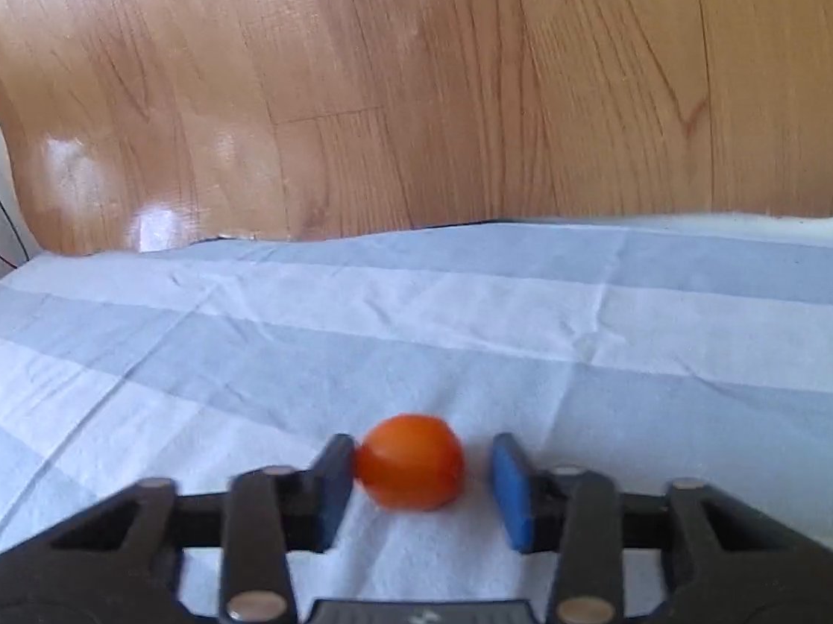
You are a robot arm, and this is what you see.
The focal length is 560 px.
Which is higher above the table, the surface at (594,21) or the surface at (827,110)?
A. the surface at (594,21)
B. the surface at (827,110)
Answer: A. the surface at (594,21)
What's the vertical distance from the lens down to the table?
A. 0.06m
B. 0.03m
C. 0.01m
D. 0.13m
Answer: D. 0.13m
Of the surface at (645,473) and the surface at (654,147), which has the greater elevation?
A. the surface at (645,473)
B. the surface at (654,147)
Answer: B. the surface at (654,147)
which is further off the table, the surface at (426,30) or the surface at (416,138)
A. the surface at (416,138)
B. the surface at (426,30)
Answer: B. the surface at (426,30)
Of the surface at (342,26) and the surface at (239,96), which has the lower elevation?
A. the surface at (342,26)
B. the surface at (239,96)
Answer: B. the surface at (239,96)
